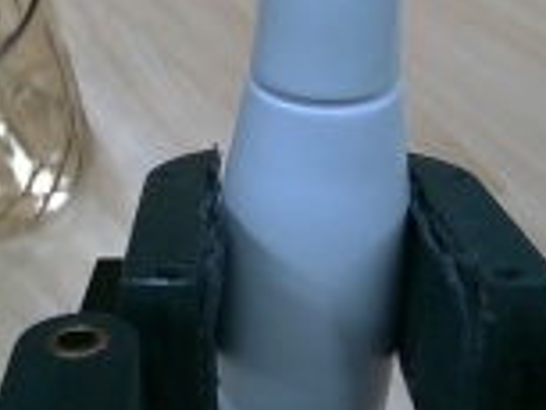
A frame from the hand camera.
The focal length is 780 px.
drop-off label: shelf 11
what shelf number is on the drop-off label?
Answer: the label says shelf 11.
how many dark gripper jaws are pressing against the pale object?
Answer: there are two jaws, one on each side.
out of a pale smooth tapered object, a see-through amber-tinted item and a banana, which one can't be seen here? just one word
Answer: banana
Checking: how far is the spot at (315, 205) from my camera right now? Answer in a sentence.
Answer: The image puts the spot at (315, 205) at a depth of 8.5 centimeters.
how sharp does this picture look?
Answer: a bit blurry and low resolution
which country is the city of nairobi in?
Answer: nairobi is in kenya.
Could you check which is nearer to the camera, pixel (12, 44) or pixel (251, 369)? Answer in a sentence.
Answer: Of pixel (12, 44) and pixel (251, 369), the camera is closer to pixel (251, 369).
